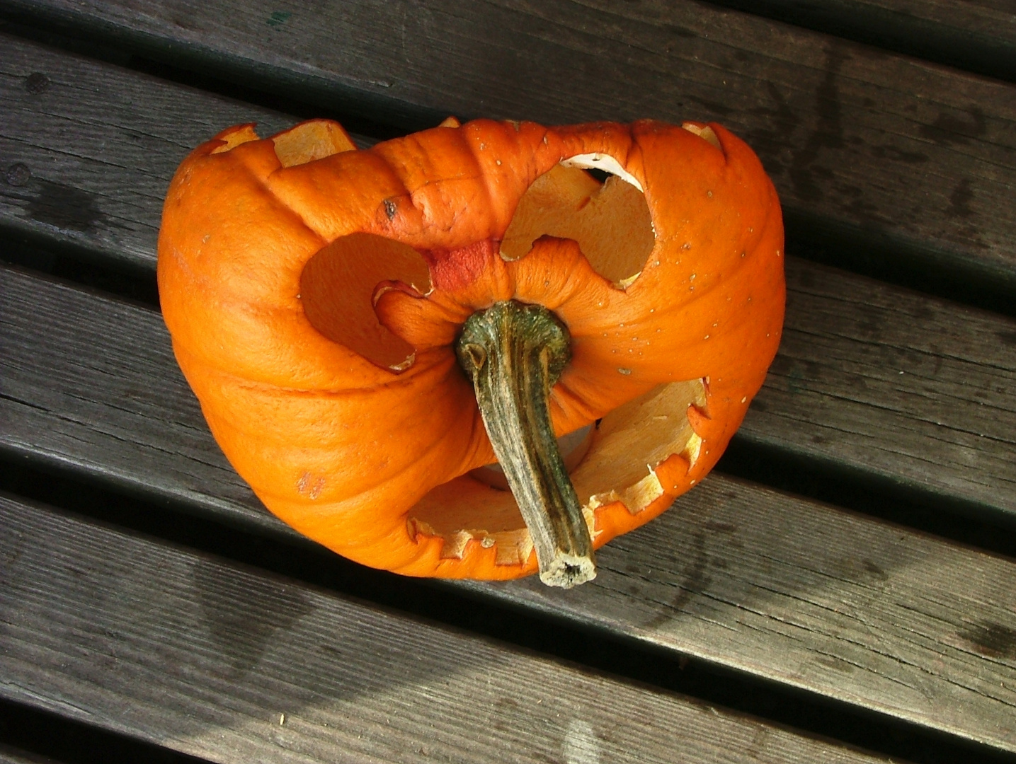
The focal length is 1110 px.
Operator: Between the spot at 930,609 and the spot at 192,202, which is further from where the shot was taken? Answer in a sentence.
Robot: The spot at 930,609 is more distant.
Operator: Range to the orange pumpkin seen at 397,296? Roughly is fine. Tell me briefly.
Robot: Estimated at 42 cm.
Operator: In the actual world, the spot at 930,609 is how far from the orange pumpkin seen at 397,296? Roughly is fine. Answer in a sentence.
Robot: My estimate is 35 cm.
Operator: Are the camera and the spot at 669,603 more than 79 cm apart? (Y/N)
Robot: N
Operator: If I'm looking through this camera, how far away is the spot at 134,83? Roughly is fine. Tell me briefly.
Robot: 59 cm or so.
